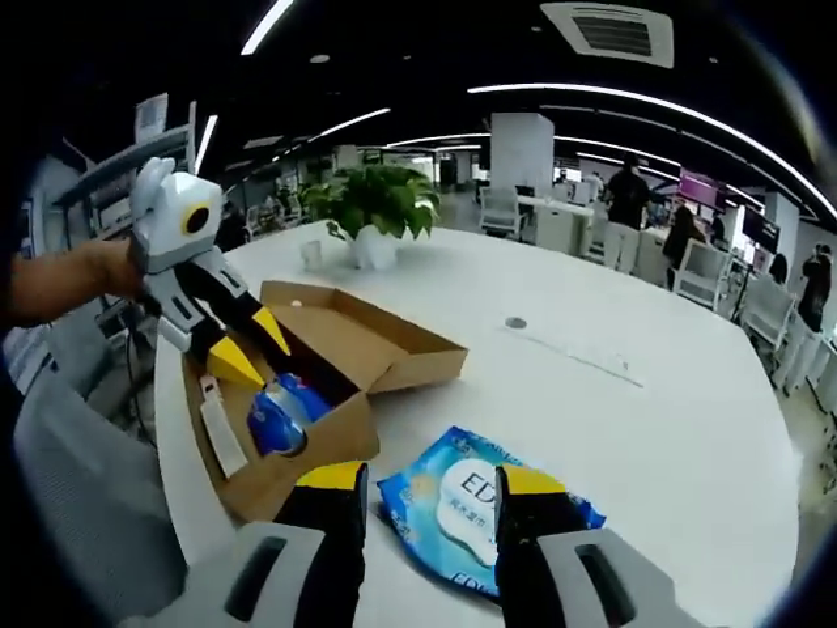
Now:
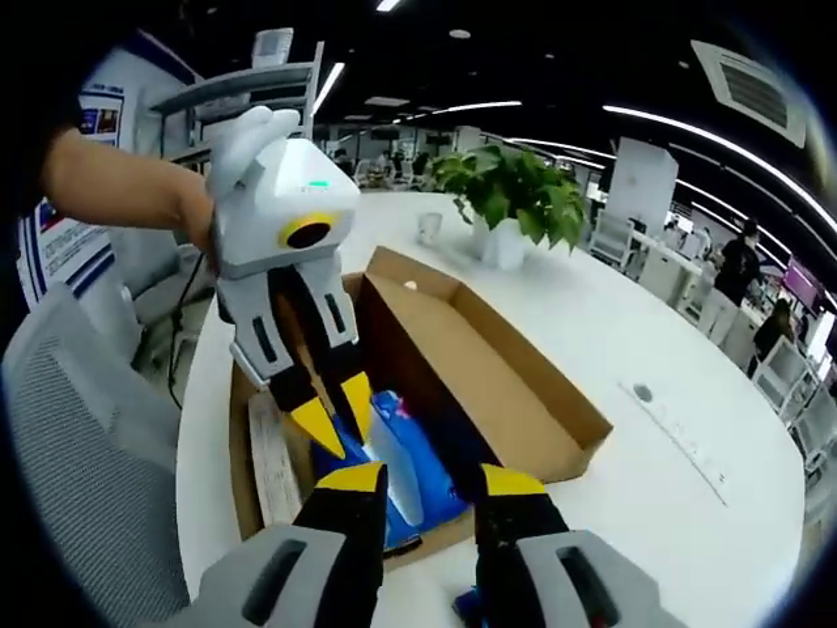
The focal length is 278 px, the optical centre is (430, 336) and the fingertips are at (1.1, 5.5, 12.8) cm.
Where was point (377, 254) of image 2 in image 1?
[263, 287]
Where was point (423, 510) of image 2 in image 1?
[311, 421]
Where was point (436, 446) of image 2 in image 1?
[324, 396]
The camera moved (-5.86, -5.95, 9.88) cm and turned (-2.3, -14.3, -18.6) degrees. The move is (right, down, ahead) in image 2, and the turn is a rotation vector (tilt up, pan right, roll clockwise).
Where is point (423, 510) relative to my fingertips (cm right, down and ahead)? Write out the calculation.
Match in image 1: (311, 421)
Lens distortion: too large to triangulate
Depth ≈ 15.1 cm
Right of the camera ≈ -0.5 cm
Down from the camera ≈ 11.0 cm
From the fingertips = (right, down, depth) − fingertips = (-0.5, 11.0, 15.1) − (1.1, 5.5, 12.8) = (-1.6, 5.5, 2.3) cm
If I closed now, would that point be between the fingertips? no
